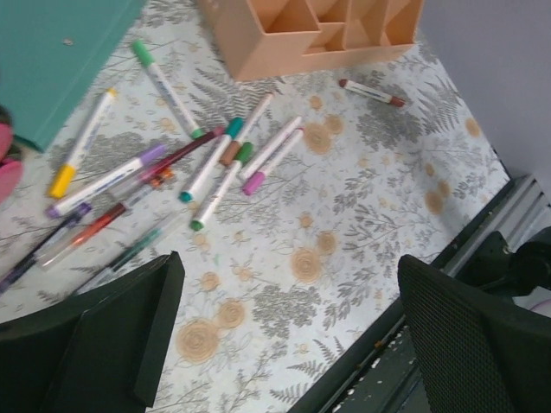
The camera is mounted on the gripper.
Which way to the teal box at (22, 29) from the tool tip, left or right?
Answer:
left
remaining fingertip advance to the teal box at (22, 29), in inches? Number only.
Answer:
10.4
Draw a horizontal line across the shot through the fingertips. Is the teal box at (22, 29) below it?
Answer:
no
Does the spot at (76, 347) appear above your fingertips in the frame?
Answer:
no
